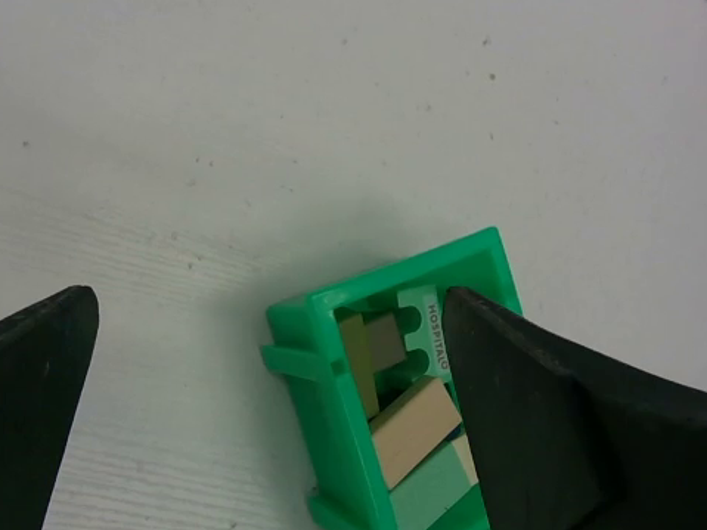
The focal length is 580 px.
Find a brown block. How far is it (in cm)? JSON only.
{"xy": [374, 352], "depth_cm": 30.6}
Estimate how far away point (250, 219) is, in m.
0.332
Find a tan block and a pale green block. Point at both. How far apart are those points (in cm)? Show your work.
Tan block: at (412, 425), depth: about 28.6 cm
Pale green block: at (434, 493), depth: about 29.1 cm
Difference in the image plane: about 3.8 cm
Depth difference = 29.1 - 28.6 = 0.5 cm
Total distance = sqrt(difference in the image plane^2 + depth difference^2) = sqrt(3.8^2 + 0.5^2) = 3.8 cm
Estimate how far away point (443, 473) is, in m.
0.293
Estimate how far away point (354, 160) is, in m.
0.369
